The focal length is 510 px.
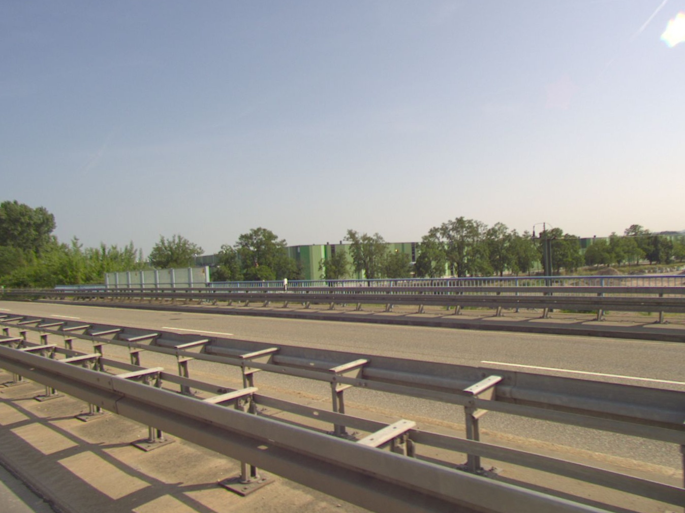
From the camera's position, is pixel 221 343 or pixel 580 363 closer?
pixel 580 363

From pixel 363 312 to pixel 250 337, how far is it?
4.94 m

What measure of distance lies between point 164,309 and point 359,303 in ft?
41.8

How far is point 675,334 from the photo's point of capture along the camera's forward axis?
33.8 ft

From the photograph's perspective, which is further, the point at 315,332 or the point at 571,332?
the point at 315,332

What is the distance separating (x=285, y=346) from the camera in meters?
11.6

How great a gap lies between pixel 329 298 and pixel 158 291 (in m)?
13.7

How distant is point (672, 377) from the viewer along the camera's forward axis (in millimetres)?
7127

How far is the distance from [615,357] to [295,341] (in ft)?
22.9

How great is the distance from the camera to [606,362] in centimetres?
831

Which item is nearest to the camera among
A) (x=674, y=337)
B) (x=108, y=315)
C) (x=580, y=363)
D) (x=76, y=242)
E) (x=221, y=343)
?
(x=580, y=363)

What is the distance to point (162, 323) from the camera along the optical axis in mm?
19056

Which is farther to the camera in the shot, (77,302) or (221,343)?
(77,302)

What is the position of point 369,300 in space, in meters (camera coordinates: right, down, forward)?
(0.91, 1.44, 16.84)

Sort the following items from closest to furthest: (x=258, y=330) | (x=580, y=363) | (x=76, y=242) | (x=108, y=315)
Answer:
(x=580, y=363) < (x=258, y=330) < (x=108, y=315) < (x=76, y=242)

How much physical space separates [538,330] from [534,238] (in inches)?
804

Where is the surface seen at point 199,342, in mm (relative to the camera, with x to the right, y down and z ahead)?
(-3631, 2142, 12982)

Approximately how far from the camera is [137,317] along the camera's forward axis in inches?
887

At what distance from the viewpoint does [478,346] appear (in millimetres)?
10400

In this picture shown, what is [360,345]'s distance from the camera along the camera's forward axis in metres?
11.3

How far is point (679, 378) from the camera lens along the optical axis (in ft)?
23.0

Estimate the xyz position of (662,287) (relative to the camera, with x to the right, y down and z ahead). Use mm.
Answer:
(7195, 680, 11159)

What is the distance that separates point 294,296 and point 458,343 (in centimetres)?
954
